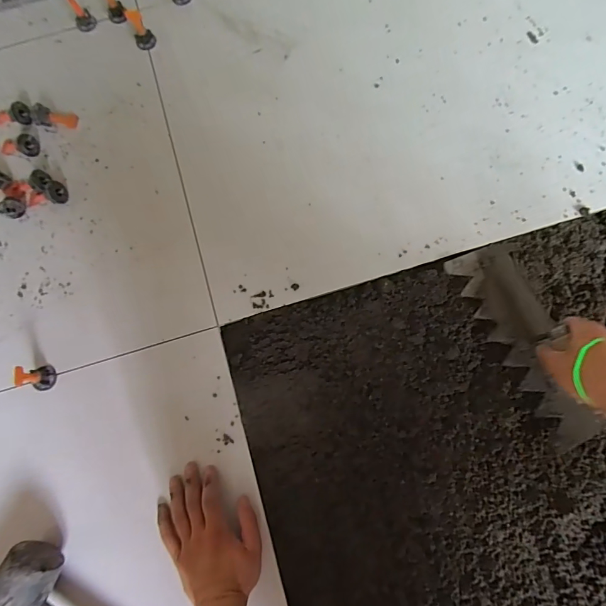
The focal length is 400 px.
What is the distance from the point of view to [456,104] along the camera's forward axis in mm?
626

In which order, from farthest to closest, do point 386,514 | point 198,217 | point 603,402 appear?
point 198,217
point 386,514
point 603,402

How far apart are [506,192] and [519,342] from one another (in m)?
0.228

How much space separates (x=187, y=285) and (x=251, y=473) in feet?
0.914

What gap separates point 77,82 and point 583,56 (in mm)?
832

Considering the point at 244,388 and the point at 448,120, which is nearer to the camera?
the point at 244,388

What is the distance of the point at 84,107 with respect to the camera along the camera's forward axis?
0.651 meters

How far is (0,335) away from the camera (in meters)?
0.573

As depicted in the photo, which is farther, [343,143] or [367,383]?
[343,143]

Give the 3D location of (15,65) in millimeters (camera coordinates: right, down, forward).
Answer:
(-491, -405, 675)

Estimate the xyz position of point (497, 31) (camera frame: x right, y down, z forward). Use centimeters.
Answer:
(32.3, -45.0, 65.7)

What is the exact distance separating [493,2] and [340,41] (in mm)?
273

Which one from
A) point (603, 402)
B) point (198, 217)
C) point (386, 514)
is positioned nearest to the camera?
point (603, 402)

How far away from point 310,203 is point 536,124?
1.228ft

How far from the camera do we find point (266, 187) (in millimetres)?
611

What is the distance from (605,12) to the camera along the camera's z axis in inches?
25.89

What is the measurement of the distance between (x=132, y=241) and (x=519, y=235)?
0.579 m

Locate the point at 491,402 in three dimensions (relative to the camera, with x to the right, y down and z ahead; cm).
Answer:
(24.5, 12.9, 51.3)

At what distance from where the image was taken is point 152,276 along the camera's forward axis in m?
0.588

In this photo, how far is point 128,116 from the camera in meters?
0.651

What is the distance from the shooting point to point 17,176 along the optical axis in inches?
24.63

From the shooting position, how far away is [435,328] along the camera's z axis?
21.52 inches
